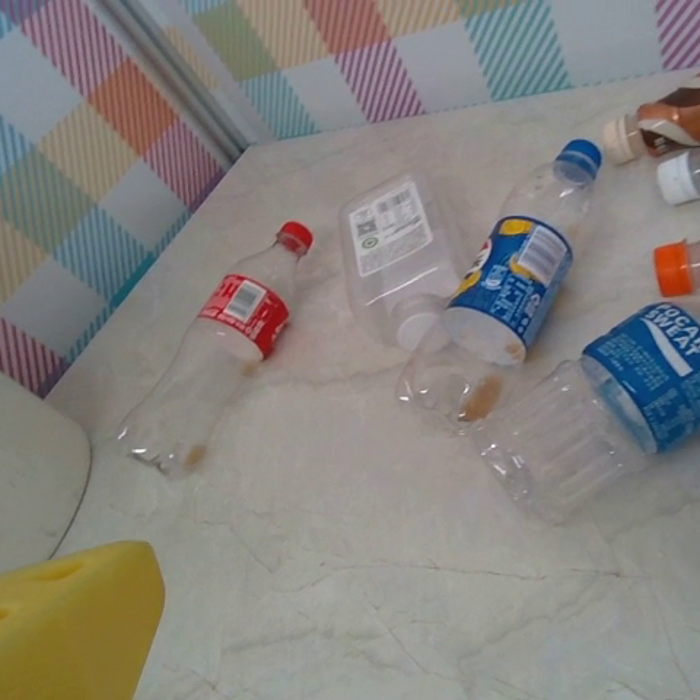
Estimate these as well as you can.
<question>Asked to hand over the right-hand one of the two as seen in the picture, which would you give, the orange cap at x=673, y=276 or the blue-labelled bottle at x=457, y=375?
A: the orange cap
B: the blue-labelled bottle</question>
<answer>A</answer>
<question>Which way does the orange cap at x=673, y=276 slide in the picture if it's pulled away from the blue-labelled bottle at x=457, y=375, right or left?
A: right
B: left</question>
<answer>A</answer>
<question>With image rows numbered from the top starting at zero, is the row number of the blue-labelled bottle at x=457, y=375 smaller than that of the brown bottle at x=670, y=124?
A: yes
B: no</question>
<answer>B</answer>
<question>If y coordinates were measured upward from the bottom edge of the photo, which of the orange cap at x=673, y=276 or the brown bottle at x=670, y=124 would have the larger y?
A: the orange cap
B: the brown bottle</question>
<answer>B</answer>
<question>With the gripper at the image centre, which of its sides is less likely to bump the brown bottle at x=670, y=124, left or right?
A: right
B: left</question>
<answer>B</answer>
